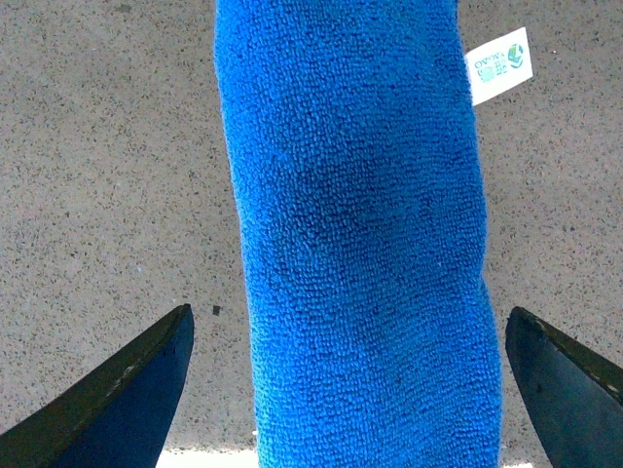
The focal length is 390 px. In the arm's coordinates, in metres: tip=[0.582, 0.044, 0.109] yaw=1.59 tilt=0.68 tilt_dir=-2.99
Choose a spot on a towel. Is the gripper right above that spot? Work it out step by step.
Towel: pixel (348, 121)
Spot straight below the gripper: (345, 317)
Offset right in the picture ≈ 0.001 m
Offset up in the picture ≈ 0.062 m
Picture right, in the arm's axes = (cos(yaw), sin(yaw)) = (cos(1.59), sin(1.59)) = (-0.019, 1.000)
Picture up, in the arm's axes = (-sin(yaw), cos(yaw)) = (-1.000, -0.019)
Move = offset right · picture right + offset up · picture up = 0.001 · (-0.019, 1.000) + 0.062 · (-1.000, -0.019) = (-0.062, 0.000) m
New position = tip + move = (0.582, 0.044) + (-0.062, 0.000) = (0.520, 0.044) m
Length of the move = √((-0.062)² + 0.000²) = 0.062 m
Lined up (within 0.02 m)? 0.062 ≥ 0.02, so no
